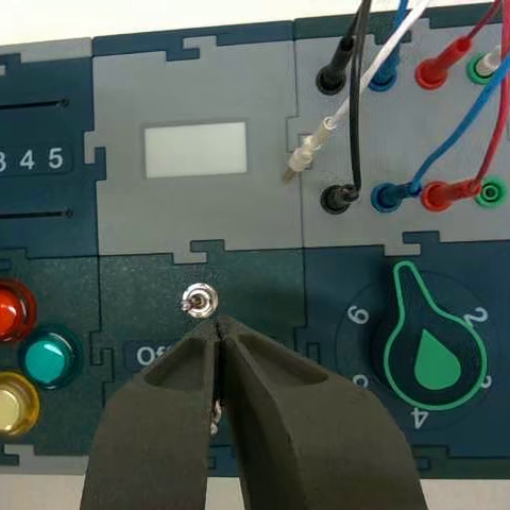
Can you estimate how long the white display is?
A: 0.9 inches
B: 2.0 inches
B
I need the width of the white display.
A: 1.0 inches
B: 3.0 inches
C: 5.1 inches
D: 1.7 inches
A
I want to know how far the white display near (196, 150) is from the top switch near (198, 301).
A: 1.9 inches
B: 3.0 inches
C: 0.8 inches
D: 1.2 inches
B
